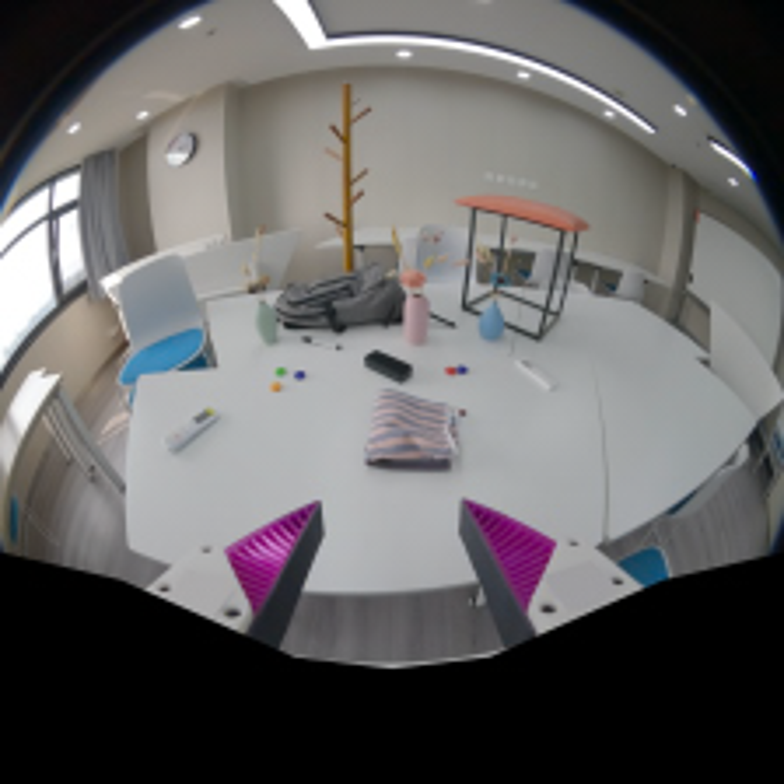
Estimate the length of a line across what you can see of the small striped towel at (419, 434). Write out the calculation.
Actual size ≈ 16.6 cm
Edge pixels: (374, 425), (456, 442)
Size in the image = √((456 - 374)² + (442 - 425)²) = 84 px
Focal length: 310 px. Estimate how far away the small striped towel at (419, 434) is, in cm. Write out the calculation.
Distance = focal length × actual size / size in the image = 310 × 16.6 / 84 = 61.3 cm
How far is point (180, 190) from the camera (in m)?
1.809
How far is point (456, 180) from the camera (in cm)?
235.4
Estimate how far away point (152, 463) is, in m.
0.537
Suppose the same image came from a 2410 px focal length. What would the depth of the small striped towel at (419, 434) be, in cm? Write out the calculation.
Distance = focal length × actual size / size in the image = 2410 × 16.6 / 84 = 476.3 cm
